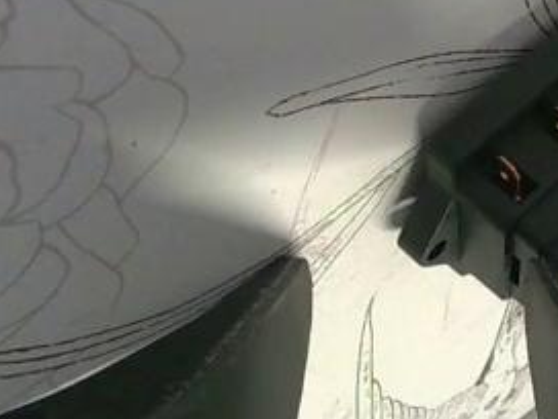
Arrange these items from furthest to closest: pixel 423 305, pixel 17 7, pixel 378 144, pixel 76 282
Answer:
1. pixel 423 305
2. pixel 378 144
3. pixel 76 282
4. pixel 17 7

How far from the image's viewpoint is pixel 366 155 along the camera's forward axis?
0.15 metres

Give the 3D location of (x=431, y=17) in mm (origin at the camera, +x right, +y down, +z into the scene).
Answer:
(26, -32, 132)

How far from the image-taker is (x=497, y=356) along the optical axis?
27.1 centimetres

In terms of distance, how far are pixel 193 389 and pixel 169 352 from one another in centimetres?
1.3

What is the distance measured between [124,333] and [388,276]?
6.7 cm

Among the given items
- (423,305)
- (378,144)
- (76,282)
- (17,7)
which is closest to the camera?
(17,7)

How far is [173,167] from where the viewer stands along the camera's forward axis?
4.67 inches

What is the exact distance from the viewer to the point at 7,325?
119 mm

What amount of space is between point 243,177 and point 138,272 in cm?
2.1

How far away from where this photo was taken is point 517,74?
152 mm

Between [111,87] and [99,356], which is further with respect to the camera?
[99,356]

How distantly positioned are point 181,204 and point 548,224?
6.5 centimetres

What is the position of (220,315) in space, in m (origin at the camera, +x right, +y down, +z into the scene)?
(-0.008, 0.014, 0.114)

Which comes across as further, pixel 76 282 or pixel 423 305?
pixel 423 305

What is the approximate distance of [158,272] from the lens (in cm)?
13.2

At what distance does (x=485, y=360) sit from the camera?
0.866 ft

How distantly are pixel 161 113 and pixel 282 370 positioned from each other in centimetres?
4.6

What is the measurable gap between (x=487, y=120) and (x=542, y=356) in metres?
0.05

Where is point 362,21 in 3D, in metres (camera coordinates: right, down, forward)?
(0.013, -0.029, 0.123)

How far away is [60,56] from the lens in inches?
3.80

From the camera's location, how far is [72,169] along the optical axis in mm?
108
